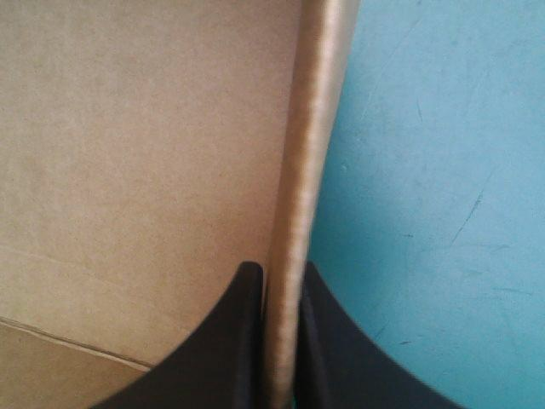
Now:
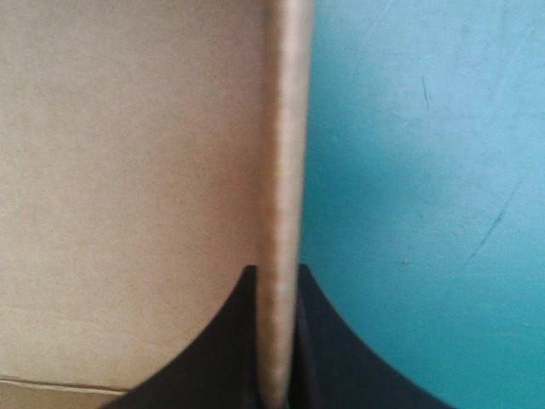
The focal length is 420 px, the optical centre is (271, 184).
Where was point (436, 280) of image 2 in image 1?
[434, 250]
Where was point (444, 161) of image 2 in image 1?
[435, 158]
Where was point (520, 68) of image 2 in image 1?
[482, 95]
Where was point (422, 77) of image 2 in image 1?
[417, 100]
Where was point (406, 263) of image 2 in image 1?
[411, 236]
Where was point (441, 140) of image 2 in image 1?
[432, 143]
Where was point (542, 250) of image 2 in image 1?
[512, 226]
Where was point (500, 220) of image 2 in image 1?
[478, 202]
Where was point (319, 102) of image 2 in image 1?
[348, 116]
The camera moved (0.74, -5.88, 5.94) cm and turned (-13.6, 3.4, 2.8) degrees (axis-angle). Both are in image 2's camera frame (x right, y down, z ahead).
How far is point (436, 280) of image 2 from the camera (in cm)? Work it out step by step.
Match in image 1: (434, 250)
Lens distortion: small
Without the rotation = (434, 250) rotated by (13.6, -3.4, -2.8) degrees = (405, 142)
Disparity in y = 142 - 280 = -138 px
Pixels from centre = 142 - 184 = -42 px
Depth = (focal length * move down - pixels from centre * move ahead) / disparity = (420 * (-5.88) - (-42) * 5.94) / (-138) = (-2469.6 - (-249.48)) / (-138) = -2220.12 / (-138) = 16.1 cm
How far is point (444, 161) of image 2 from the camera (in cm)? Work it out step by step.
Match in image 1: (435, 158)
Lens distortion: small
Without the rotation = (435, 158) rotated by (13.6, -3.4, -2.8) degrees = (410, 48)
Disparity in y = 48 - 161 = -113 px
Pixels from centre = 48 - 184 = -136 px
Depth = (focal length * move down - pixels from centre * move ahead) / disparity = (420 * (-5.88) - (-136) * 5.94) / (-113) = (-2469.6 - (-807.84)) / (-113) = -1661.76 / (-113) = 14.7 cm
